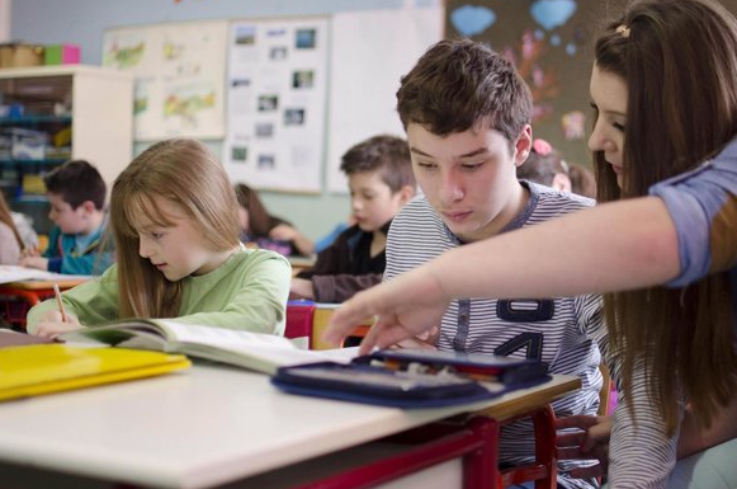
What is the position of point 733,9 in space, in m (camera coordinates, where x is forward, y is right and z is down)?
(4.48, 1.68, -1.08)

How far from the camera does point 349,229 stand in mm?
3618

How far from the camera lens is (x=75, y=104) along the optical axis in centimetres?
616

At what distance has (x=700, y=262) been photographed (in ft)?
2.89

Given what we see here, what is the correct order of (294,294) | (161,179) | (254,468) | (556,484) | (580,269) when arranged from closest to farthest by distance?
(254,468)
(580,269)
(556,484)
(161,179)
(294,294)

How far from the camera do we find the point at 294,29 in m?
5.71

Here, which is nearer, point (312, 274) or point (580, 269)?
point (580, 269)

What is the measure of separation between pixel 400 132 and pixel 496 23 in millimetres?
775

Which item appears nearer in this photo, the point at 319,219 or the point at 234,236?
the point at 234,236

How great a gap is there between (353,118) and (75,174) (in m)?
1.59

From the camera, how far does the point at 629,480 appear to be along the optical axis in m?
1.21

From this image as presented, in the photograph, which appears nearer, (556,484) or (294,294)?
(556,484)

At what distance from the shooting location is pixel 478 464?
1.00 m

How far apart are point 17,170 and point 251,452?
6.52 m

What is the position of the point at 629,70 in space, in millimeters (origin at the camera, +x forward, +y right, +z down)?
(1131, 303, -201)

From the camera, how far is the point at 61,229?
4.67m

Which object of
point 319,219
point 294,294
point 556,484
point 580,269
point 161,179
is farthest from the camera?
point 319,219

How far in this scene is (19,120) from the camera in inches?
262

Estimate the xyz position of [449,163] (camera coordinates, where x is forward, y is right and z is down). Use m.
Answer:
(1.56, 0.13, -0.13)

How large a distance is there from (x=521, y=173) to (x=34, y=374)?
1989 millimetres

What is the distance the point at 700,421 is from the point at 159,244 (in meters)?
1.07

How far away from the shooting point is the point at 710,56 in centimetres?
109

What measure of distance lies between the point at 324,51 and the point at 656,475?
183 inches
